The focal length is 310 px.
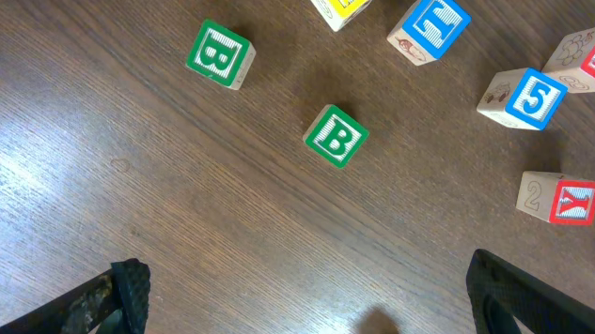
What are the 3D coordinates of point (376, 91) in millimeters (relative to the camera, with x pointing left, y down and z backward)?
(-56, -54, -217)

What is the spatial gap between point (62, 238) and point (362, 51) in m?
0.266

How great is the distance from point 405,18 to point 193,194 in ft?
0.615

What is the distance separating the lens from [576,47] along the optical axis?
0.195 meters

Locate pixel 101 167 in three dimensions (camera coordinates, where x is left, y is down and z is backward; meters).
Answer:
(0.145, 0.000, -0.224)

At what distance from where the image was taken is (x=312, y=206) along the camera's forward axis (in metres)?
0.232

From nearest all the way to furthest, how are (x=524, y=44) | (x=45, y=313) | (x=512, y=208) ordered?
(x=45, y=313)
(x=524, y=44)
(x=512, y=208)

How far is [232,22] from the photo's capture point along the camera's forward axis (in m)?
0.207

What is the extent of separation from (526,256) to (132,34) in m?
0.341

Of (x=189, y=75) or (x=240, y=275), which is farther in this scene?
(x=240, y=275)

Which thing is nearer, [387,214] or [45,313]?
[45,313]

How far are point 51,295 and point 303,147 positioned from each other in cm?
23.5

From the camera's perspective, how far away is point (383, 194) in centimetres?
23.1

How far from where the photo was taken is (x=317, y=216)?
0.765ft

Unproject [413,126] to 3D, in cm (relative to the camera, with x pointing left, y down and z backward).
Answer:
(-8.4, -3.0, -22.1)

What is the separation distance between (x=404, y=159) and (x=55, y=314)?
0.694 feet

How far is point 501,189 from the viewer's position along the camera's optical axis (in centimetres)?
23.1

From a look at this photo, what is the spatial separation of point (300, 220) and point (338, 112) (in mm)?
91

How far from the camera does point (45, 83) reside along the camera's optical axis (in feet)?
0.697

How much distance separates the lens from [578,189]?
0.656 ft

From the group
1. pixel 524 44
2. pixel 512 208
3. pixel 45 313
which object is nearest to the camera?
pixel 45 313

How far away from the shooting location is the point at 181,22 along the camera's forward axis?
0.677 feet

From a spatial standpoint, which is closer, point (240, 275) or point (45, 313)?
point (45, 313)
